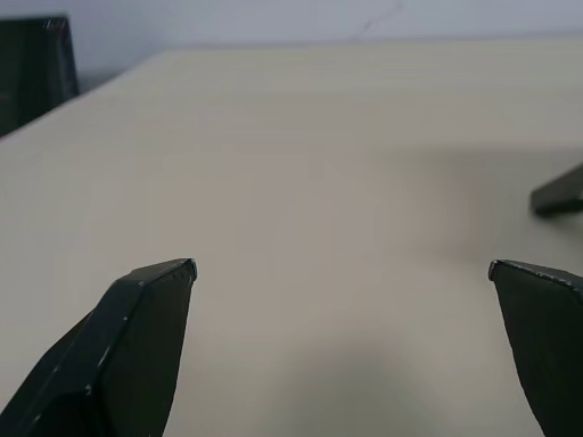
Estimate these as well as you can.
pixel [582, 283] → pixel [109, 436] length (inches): 3.1
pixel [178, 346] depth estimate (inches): 3.5
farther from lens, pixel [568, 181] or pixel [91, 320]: pixel [568, 181]
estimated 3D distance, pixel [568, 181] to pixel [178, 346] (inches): 8.1
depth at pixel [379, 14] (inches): 25.5
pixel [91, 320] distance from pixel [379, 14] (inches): 26.5
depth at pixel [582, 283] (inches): 2.9
